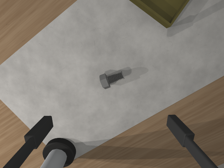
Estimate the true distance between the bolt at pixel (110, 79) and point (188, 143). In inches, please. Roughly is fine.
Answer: Estimated: 8 inches.
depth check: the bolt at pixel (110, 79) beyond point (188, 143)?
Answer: Yes
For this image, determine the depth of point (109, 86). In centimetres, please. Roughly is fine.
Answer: Point (109, 86) sits about 27 centimetres away.
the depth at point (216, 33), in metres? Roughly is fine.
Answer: Roughly 0.26 metres.
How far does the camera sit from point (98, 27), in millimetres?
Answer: Around 257 millimetres.
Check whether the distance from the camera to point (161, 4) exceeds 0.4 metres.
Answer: No
